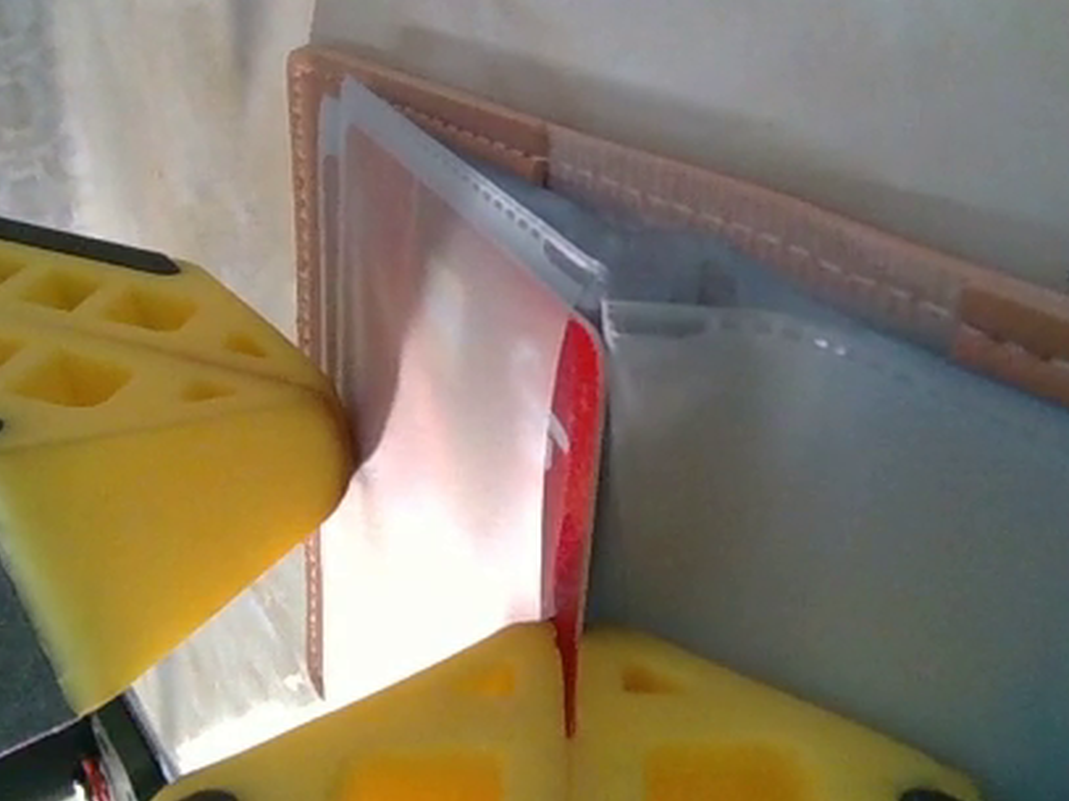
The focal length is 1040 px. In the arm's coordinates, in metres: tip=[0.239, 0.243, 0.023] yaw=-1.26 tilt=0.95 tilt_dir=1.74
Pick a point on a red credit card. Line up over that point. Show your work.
Red credit card: at (579, 413)
Spot straight below the gripper: (644, 642)
Error right in the image ~ -0.004 m
Error up in the image ~ 0.024 m
Image right, in the arm's axes = (cos(yaw), sin(yaw)) = (cos(-1.26), sin(-1.26)) = (0.306, -0.952)
Image up, in the arm's axes = (-sin(yaw), cos(yaw)) = (0.952, 0.306)
Move = error right * image right + error up * image up = -0.004 * (0.306, -0.952) + 0.024 * (0.952, 0.306) = (0.022, 0.011) m
Target = tip + move = (0.239, 0.243) + (0.022, 0.011) = (0.261, 0.254) m
Length of the move = sqrt(0.022**2 + 0.011**2) = 0.025 m
Lined up before the move (within 0.02 m)? 0.025 >= 0.02, so no
